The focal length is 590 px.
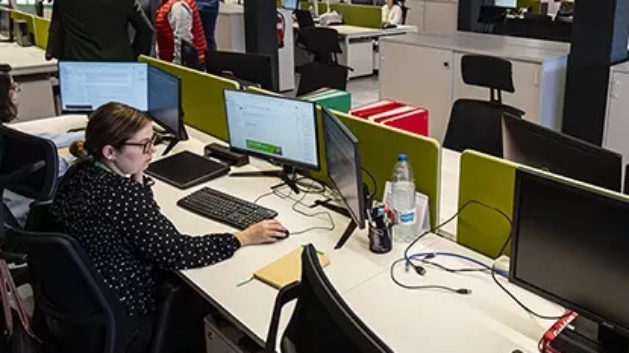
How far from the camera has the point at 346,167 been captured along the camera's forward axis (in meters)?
2.05

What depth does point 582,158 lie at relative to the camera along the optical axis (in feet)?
5.57

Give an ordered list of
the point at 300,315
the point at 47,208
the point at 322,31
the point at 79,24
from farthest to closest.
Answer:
1. the point at 322,31
2. the point at 79,24
3. the point at 47,208
4. the point at 300,315

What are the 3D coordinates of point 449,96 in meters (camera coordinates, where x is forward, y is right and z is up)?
(4.50, 1.07, 0.64)

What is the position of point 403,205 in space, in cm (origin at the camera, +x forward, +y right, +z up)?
(207, 32, -10)

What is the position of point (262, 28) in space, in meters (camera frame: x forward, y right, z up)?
(5.93, -0.48, 1.49)

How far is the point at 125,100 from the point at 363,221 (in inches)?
76.6

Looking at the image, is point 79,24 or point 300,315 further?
point 79,24

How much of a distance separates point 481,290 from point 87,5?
3.37 metres

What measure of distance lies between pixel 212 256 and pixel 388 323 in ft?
2.19

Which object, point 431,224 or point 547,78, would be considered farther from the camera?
point 547,78

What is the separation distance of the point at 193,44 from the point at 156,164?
6.38 feet

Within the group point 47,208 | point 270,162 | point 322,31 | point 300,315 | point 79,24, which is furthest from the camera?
point 322,31

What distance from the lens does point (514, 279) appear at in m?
1.53

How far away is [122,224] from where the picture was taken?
6.20ft

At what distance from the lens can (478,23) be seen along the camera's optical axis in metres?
7.45

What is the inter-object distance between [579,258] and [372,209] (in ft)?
2.67

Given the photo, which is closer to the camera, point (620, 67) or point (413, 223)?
point (413, 223)

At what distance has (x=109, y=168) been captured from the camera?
1.96 metres

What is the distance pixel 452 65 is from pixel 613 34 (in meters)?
1.33

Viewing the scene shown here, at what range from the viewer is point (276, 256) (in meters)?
2.04

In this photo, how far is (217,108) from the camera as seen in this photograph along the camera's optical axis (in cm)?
332

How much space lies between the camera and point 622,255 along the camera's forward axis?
1.25m
